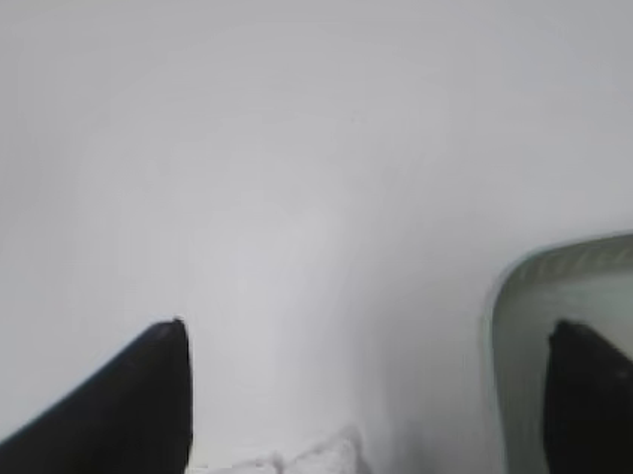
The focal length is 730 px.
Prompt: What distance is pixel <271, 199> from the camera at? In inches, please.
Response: 15.8 inches

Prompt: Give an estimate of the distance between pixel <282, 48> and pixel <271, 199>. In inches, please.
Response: 3.4 inches

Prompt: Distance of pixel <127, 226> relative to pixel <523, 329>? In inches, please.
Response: 8.6 inches

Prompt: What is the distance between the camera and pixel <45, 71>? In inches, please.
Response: 16.2 inches

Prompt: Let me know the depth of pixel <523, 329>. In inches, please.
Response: 15.2 inches

